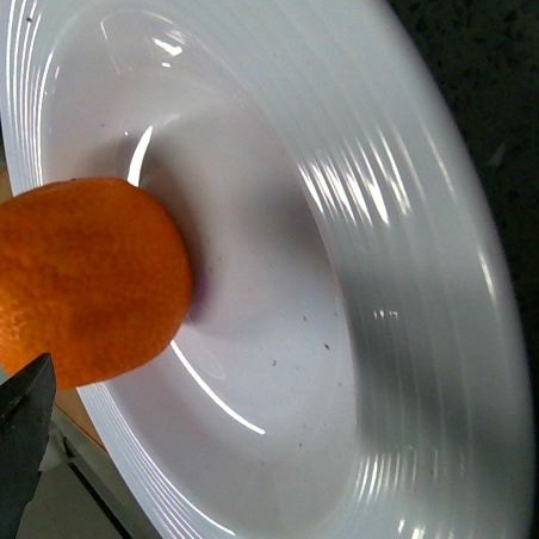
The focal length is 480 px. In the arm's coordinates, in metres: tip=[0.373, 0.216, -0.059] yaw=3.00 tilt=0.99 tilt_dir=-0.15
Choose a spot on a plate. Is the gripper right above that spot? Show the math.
Plate: pixel (336, 392)
Going straight down, the gripper lands at: (343, 316)
Offset right in the picture ≈ 0.003 m
Offset up in the picture ≈ -0.023 m
Picture right, in the arm's axes = (cos(yaw), sin(yaw)) = (cos(3.00), sin(3.00)) = (-0.990, 0.141)
Picture up, in the arm's axes = (-sin(yaw), cos(yaw)) = (-0.141, -0.990)
Move = offset right * picture right + offset up * picture up = 0.003 * (-0.990, 0.141) + (-0.023) * (-0.141, -0.990) = (0.000, 0.023) m
New position = tip + move = (0.373, 0.216) + (0.000, 0.023) = (0.373, 0.239) m
Distance to move = sqrt(0.000^2 + 0.023^2) = 0.023 m
Lined up (within 0.02 m)? 0.023 >= 0.02, so no
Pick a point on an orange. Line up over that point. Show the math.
Orange: pixel (79, 273)
Going straight down, the gripper lands at: (343, 316)
Offset right in the picture ≈ -0.056 m
Offset up in the picture ≈ -0.002 m
Picture right, in the arm's axes = (cos(yaw), sin(yaw)) = (cos(3.00), sin(3.00)) = (-0.990, 0.141)
Picture up, in the arm's axes = (-sin(yaw), cos(yaw)) = (-0.141, -0.990)
Move = offset right * picture right + offset up * picture up = -0.056 * (-0.990, 0.141) + (-0.002) * (-0.141, -0.990) = (0.056, -0.006) m
New position = tip + move = (0.373, 0.216) + (0.056, -0.006) = (0.429, 0.210) m
Distance to move = sqrt(0.056^2 + (-0.006)^2) = 0.056 m
Lined up already (within 0.02 m)? 0.056 >= 0.02, so no
